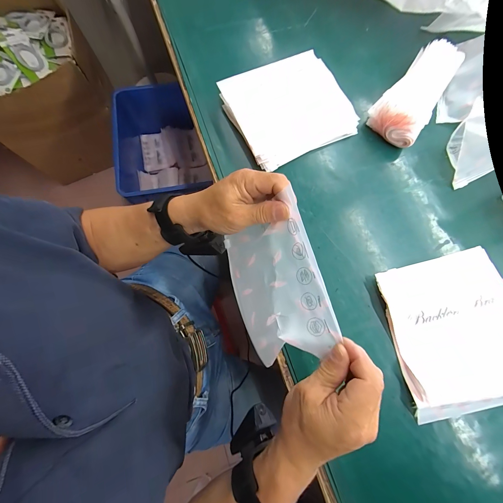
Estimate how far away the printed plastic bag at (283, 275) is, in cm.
29.0
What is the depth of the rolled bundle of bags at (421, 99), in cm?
43.5
